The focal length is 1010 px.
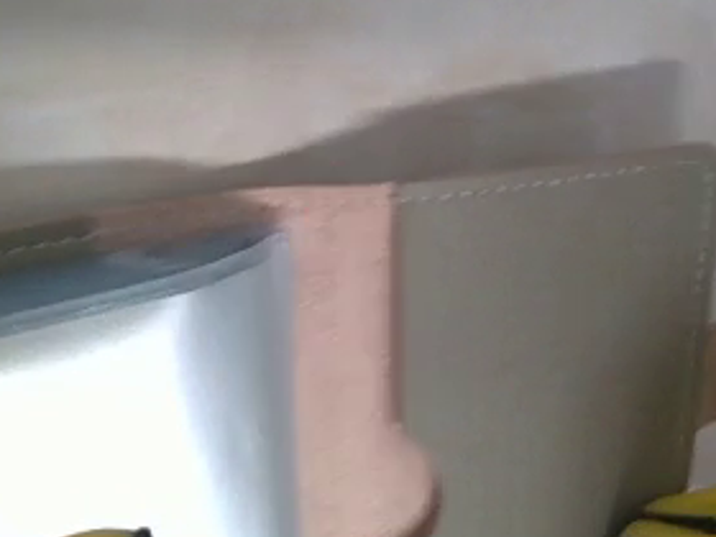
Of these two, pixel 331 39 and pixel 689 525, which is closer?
pixel 331 39

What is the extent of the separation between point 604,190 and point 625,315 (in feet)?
0.07

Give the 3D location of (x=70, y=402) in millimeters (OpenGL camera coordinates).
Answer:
(-36, -17, -129)

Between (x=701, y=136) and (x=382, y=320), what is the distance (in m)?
0.07

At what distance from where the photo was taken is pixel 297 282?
14.4 centimetres

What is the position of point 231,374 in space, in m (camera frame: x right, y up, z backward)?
(-0.017, -0.014, -0.139)

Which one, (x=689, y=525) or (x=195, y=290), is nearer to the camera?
(x=195, y=290)

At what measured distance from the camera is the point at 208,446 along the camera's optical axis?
0.14 meters

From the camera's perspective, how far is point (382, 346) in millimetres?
150

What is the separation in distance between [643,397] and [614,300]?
0.066ft

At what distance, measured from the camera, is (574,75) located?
16.4 centimetres

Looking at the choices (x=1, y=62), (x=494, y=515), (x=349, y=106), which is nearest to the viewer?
(x=1, y=62)

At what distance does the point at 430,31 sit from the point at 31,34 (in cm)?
5.8

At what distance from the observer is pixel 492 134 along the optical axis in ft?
0.52

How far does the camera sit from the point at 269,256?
13.9cm

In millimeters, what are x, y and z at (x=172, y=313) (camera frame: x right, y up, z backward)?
(-24, -6, -133)

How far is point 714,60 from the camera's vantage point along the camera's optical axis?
0.18m

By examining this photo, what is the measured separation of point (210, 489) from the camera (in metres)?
0.14

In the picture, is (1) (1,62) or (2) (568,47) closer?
(1) (1,62)

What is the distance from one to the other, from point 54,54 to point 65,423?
1.83 inches

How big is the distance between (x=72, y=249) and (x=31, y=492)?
0.03 meters

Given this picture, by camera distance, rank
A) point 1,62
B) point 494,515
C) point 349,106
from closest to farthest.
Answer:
point 1,62 < point 349,106 < point 494,515

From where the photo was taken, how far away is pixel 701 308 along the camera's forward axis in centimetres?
17.3
